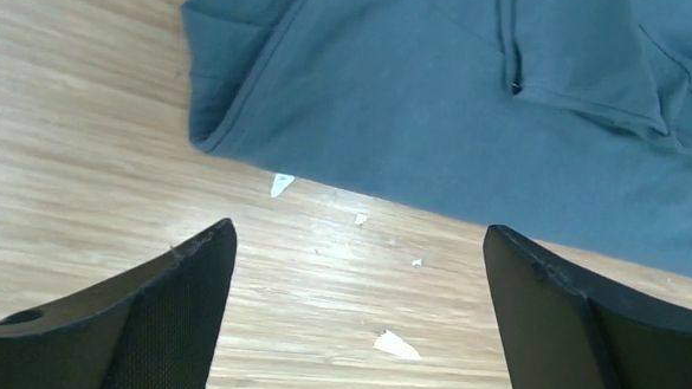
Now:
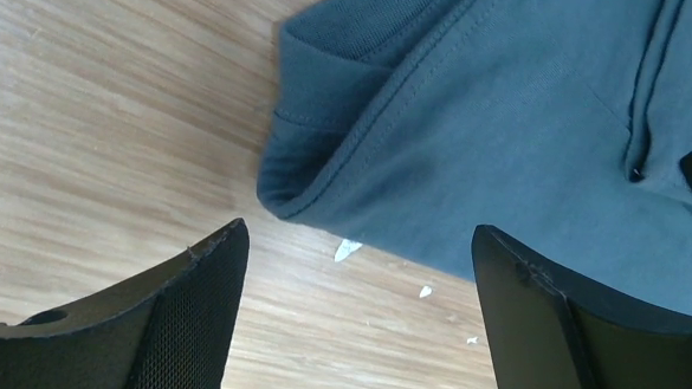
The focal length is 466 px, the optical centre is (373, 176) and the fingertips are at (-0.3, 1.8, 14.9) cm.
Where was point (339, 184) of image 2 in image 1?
[248, 118]
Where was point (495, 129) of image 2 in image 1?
[378, 63]
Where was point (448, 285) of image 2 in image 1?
[379, 211]
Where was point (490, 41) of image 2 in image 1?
out of view
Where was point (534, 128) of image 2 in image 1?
[412, 59]
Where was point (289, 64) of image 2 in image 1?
[195, 34]
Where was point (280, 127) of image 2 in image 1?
[196, 83]
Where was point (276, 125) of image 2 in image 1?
[194, 83]
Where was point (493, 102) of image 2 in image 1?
[369, 40]
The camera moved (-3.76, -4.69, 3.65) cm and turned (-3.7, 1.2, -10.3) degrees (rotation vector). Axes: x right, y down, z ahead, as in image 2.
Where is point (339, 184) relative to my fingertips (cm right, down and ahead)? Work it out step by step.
Same point in image 1: (248, 118)
Lens distortion: small
With the camera's turn undone = (248, 118) rotated by (3.7, -1.2, 10.3) degrees = (251, 64)
Shift in y = 64 - 184 = -120 px
Pixels from centre = 64 - 176 = -112 px
Depth = (focal length · move down - pixels from centre · move ahead) / shift = (466 · (-4.69) - (-112) · 3.65) / (-120) = (-2185.54 - (-408.8)) / (-120) = -1776.74 / (-120) = 14.8 cm
Right of the camera = (x - centre x) · depth / focal length = (339 - 373) · 14.8 / 466 = -1.1 cm
Down from the camera = (y - centre y) · depth / focal length = (184 - 176) · 14.8 / 466 = 0.3 cm
Offset = (right, down, depth) - fingertips = (-1.1, 0.3, 14.8) - (-0.3, 1.8, 14.9) = (-0.8, -1.5, -0.1) cm
Between the fingers? maybe
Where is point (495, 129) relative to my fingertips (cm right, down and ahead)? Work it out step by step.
Same point in image 1: (378, 63)
Lens distortion: small
With the camera's turn undone = (378, 63) rotated by (3.7, -1.2, 10.3) degrees = (391, 33)
Shift in x = 391 - 495 = -104 px
Pixels from centre = 391 - 373 = 18 px
Depth = (focal length · move right - pixels from centre · move ahead) / shift = (466 · (-3.76) - 18 · 3.65) / (-104) = (-1752.16 - 65.7) / (-104) = -1817.86 / (-104) = 17.5 cm
Right of the camera = (x - centre x) · depth / focal length = (495 - 373) · 17.5 / 466 = 4.6 cm
Down from the camera = (y - centre y) · depth / focal length = (129 - 176) · 17.5 / 466 = -1.8 cm
Offset = (right, down, depth) - fingertips = (4.6, -1.8, 17.5) - (-0.3, 1.8, 14.9) = (4.9, -3.6, 2.6) cm
Between the fingers? no
